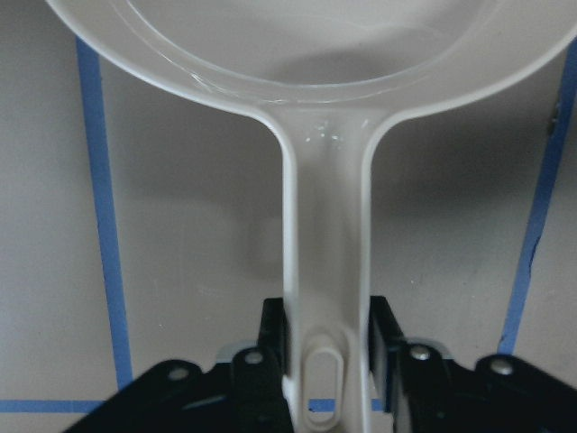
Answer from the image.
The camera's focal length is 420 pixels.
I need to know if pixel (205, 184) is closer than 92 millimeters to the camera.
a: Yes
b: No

b

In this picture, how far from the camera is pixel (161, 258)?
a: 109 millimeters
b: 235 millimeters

b

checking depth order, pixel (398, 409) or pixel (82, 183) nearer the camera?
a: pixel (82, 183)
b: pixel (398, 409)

b

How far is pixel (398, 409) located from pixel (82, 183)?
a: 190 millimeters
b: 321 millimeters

a

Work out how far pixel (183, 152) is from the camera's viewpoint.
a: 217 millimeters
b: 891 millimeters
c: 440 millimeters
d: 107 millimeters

a

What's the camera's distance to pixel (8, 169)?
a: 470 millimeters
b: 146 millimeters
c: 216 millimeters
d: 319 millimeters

c

